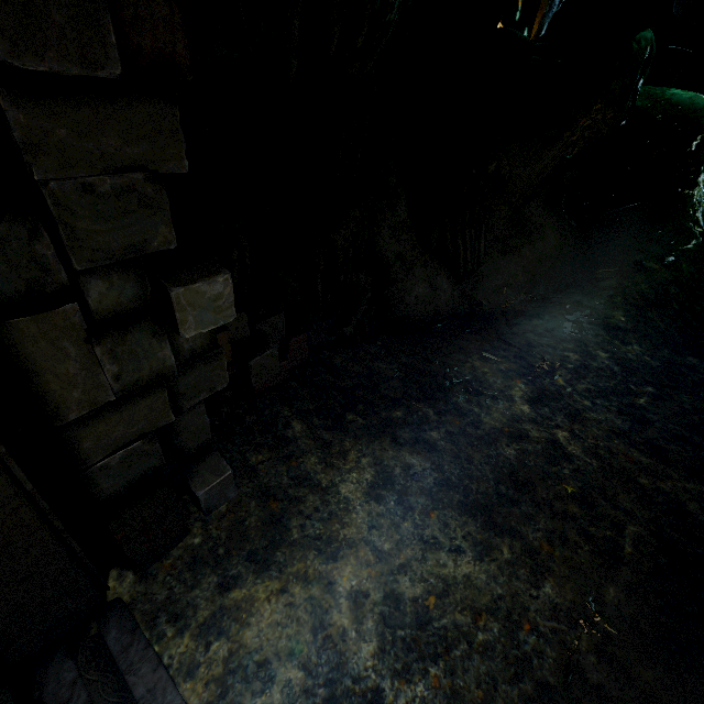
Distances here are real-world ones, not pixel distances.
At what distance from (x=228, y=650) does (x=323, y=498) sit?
119 cm

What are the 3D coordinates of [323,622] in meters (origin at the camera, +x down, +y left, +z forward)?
(1.81, 0.19, 2.36)

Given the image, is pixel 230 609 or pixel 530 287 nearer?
pixel 230 609

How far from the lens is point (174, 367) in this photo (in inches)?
87.3

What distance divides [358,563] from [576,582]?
1.65m

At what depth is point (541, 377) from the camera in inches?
197

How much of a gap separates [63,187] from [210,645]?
8.79ft

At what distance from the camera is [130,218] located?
1.64 metres

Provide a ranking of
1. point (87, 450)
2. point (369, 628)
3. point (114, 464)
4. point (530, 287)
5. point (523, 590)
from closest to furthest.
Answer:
point (87, 450) < point (114, 464) < point (369, 628) < point (523, 590) < point (530, 287)

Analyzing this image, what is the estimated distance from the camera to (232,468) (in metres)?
3.08

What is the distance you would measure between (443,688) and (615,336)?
626 centimetres

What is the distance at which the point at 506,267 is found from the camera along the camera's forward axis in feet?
23.6

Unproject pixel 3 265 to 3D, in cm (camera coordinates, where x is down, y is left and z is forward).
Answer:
(-36, 146, 147)

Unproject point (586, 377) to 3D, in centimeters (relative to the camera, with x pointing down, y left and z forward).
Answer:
(37, -335, 502)

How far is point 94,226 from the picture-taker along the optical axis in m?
1.54

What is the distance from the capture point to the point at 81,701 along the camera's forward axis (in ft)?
6.36

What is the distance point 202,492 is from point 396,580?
1571 mm

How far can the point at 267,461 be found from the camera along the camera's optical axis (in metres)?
3.25

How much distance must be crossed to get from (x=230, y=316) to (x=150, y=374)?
59 centimetres

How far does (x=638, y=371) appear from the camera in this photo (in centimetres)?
522

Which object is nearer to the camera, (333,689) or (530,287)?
(333,689)

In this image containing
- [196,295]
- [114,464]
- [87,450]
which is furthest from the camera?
[114,464]

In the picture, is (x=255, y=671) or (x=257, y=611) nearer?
(x=255, y=671)
